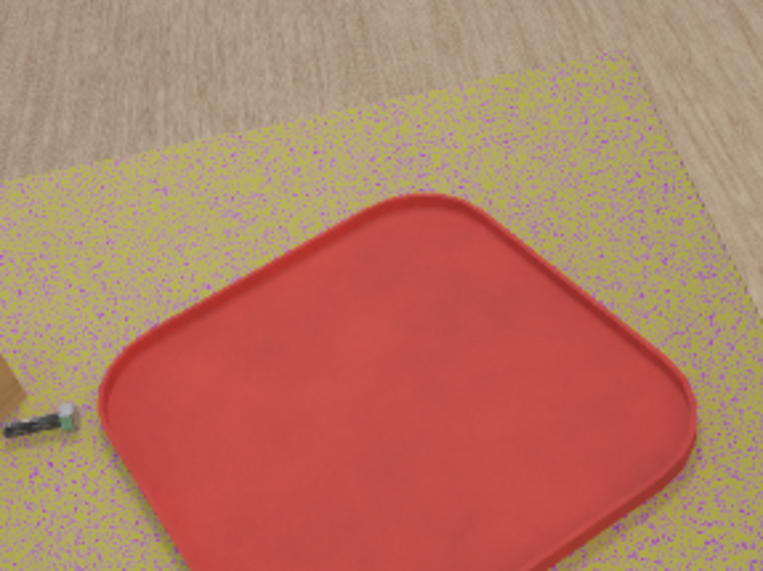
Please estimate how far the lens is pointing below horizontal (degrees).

44

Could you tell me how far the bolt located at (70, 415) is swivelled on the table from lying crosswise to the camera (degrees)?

7

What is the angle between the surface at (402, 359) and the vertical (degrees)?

90

